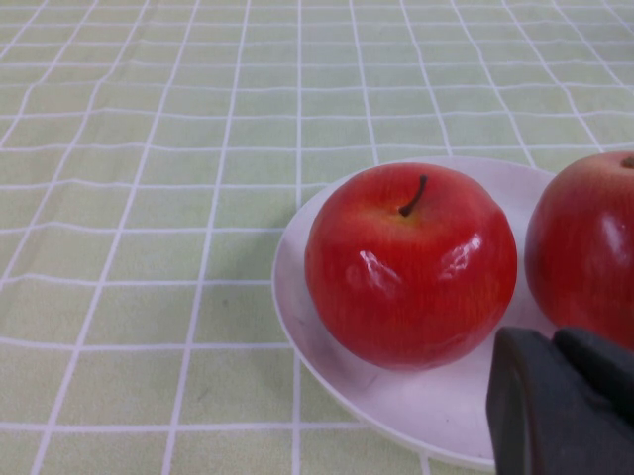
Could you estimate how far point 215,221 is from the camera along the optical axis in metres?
0.33

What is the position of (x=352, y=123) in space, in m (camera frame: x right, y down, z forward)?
(0.027, -0.084, 0.409)

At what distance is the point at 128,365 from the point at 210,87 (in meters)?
0.25

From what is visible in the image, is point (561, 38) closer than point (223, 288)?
No

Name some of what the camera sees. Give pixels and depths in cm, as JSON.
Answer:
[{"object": "apples", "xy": [411, 265], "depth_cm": 20.6}]

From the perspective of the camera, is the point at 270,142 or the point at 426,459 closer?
the point at 426,459

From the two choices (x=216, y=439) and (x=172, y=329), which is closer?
(x=216, y=439)

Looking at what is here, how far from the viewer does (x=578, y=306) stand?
226 millimetres

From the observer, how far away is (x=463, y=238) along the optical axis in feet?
0.69

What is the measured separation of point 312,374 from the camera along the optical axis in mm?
240

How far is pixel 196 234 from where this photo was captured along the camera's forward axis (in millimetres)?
324

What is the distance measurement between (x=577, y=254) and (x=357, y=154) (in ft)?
0.60

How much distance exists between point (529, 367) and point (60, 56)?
1.604 feet

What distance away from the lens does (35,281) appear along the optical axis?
0.977 ft

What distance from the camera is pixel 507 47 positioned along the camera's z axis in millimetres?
495

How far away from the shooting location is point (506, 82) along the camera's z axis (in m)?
0.45

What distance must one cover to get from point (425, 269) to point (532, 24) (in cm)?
41.4

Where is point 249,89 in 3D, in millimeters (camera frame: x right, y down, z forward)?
(-47, -116, 444)
